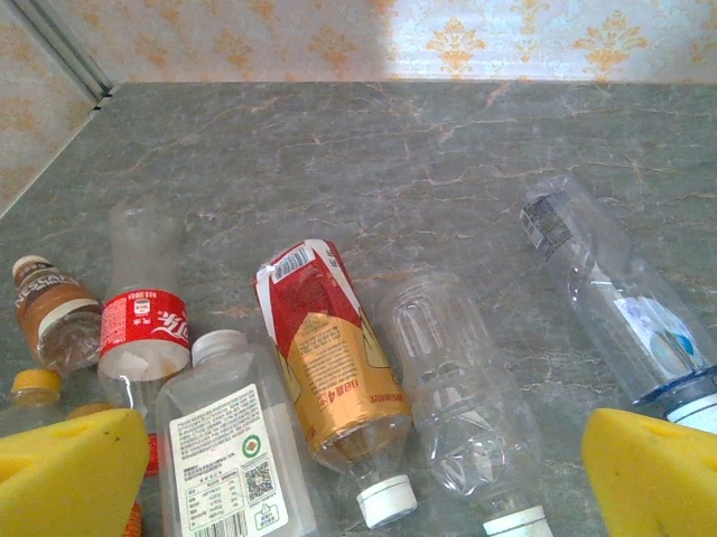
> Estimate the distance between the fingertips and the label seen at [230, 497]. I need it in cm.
About 19.1 cm.
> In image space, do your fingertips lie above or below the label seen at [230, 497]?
Above.
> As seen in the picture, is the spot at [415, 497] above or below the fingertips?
Below.
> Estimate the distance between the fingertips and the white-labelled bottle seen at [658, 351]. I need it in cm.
About 21.9 cm.
